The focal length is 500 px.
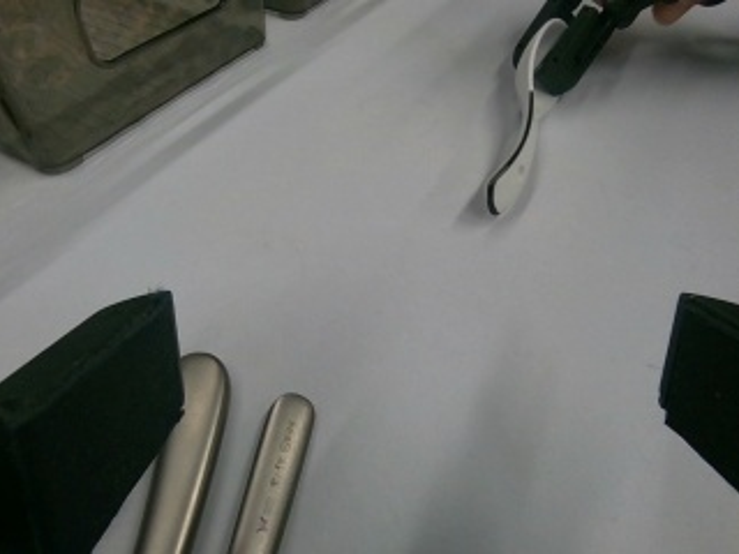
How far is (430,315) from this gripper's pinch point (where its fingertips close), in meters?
0.06

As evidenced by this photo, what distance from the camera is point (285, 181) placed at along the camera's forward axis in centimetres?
21.4

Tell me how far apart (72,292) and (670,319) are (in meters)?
0.21

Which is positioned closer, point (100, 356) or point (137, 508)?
point (100, 356)

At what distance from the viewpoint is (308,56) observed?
0.28m

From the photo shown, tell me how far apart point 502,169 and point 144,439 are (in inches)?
6.92

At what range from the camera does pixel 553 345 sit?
170mm

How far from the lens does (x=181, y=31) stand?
231mm

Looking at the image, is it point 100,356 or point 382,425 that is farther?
point 382,425

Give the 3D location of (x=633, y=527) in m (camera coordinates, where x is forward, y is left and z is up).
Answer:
(0.134, -0.072, -0.068)

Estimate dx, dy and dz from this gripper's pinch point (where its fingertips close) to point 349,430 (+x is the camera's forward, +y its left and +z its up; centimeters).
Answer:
(3.2, 1.7, -3.7)

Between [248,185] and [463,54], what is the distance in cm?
17.0

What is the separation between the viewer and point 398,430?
147 mm

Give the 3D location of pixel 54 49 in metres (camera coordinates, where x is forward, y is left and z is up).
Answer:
(0.182, 0.114, 0.083)

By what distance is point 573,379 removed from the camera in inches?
6.38

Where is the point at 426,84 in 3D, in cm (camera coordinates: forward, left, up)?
(27.5, -3.1, 10.6)

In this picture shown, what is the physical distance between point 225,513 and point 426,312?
0.288ft

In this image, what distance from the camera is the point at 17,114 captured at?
188 mm

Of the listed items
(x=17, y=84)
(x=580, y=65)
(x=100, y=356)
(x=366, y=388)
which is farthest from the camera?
(x=580, y=65)

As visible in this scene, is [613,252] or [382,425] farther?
[613,252]

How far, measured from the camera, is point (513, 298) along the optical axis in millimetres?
182

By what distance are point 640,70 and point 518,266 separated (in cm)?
19.9

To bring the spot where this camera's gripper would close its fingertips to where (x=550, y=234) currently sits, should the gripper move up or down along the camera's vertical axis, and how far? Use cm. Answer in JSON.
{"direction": "up", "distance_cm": 2.5}

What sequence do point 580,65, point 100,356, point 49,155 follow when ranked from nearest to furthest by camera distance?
point 100,356
point 49,155
point 580,65

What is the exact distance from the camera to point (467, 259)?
193 millimetres

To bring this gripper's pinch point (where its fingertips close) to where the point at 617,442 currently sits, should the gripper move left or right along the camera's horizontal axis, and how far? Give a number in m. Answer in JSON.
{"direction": "right", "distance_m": 0.064}

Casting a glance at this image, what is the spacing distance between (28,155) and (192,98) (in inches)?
3.11
